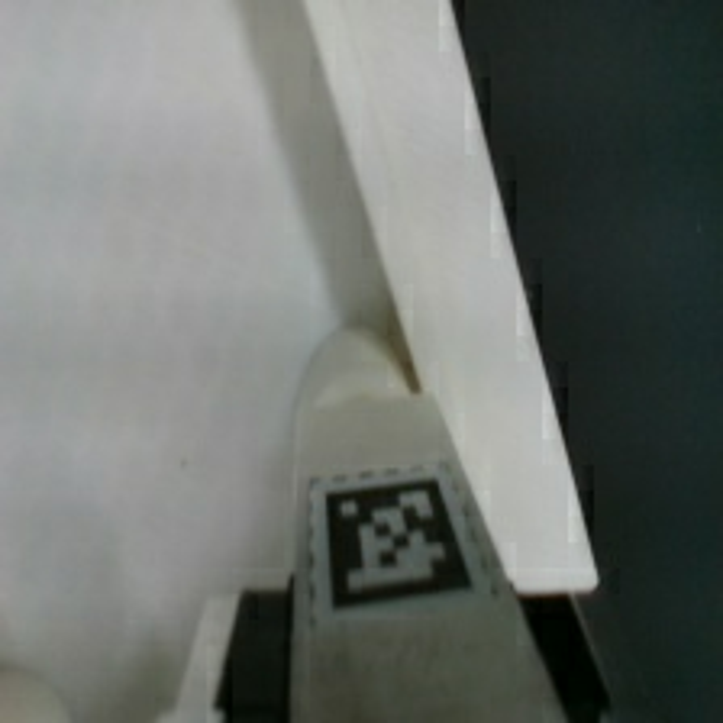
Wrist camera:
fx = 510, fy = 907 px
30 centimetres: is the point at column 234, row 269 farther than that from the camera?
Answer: no
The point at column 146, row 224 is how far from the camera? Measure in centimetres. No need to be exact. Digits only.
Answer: 13
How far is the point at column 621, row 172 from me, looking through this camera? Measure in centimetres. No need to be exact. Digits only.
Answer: 15
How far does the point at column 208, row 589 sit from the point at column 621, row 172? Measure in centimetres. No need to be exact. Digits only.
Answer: 14
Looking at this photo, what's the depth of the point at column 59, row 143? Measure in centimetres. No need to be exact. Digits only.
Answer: 13
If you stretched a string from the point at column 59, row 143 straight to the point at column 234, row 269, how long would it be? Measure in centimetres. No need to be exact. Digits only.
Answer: 5
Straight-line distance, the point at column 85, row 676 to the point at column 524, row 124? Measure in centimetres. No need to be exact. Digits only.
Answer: 16
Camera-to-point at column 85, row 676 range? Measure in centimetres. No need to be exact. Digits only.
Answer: 15
